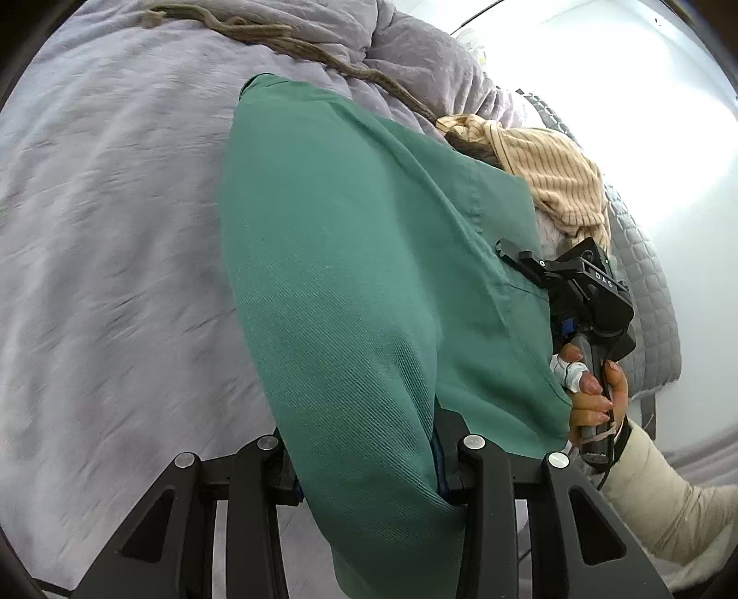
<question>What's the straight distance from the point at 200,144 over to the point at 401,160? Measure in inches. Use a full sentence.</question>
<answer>A straight line from the point at 200,144 to the point at 401,160 would be 8.2 in long.</answer>
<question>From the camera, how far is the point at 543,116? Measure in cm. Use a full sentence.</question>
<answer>Measured from the camera, the point at 543,116 is 104.7 cm away.</answer>
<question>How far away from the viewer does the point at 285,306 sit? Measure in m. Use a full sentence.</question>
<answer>The point at 285,306 sits 0.079 m from the camera.</answer>
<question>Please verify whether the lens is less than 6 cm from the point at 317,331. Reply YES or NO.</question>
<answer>NO</answer>
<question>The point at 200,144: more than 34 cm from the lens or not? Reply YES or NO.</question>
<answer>NO</answer>
